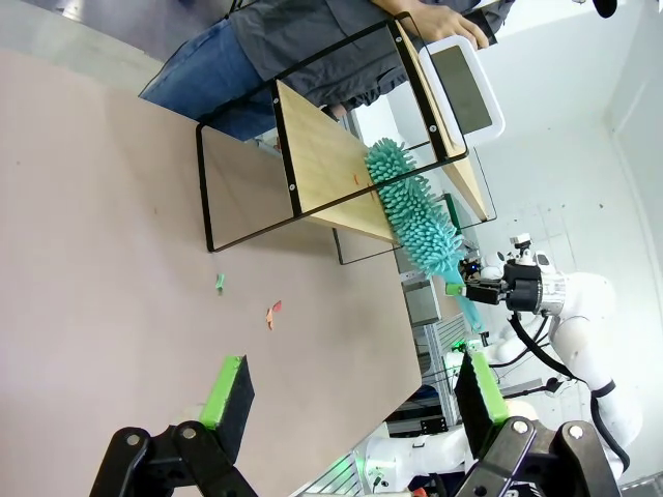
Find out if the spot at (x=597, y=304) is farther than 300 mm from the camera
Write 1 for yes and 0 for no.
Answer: 1
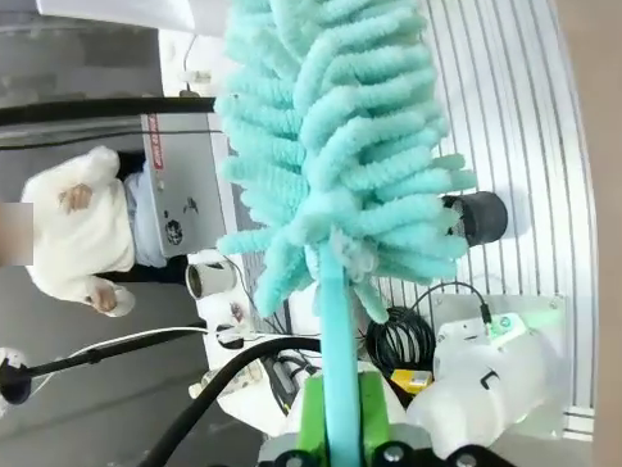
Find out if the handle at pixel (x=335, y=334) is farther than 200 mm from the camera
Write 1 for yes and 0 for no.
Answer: 0
